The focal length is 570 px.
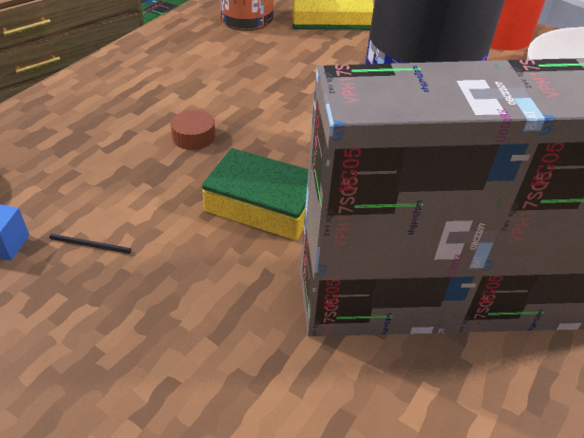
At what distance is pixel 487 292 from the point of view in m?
0.41

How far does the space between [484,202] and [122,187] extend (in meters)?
0.34

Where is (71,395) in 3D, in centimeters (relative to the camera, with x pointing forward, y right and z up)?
(38.1, -15.2, -12.2)

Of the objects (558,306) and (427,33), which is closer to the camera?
(427,33)

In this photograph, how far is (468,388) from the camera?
1.326ft

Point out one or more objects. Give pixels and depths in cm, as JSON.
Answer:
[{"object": "cap", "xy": [193, 129], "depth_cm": 58.0}, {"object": "box", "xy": [485, 197], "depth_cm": 34.2}]

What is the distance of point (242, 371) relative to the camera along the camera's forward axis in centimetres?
40.3

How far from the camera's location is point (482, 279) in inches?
15.55

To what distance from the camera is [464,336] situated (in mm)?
435

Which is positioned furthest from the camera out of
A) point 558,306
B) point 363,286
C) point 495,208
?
point 558,306

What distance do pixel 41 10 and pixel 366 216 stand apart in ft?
4.55

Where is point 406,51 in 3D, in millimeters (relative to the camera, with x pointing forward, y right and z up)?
(409, 79, 117)

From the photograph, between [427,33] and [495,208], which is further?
[427,33]

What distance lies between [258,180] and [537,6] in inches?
17.85

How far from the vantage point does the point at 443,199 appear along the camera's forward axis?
0.34 m

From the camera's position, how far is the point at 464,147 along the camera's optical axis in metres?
0.32

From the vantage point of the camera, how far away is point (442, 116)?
30.5cm

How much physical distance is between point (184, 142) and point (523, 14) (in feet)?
1.48
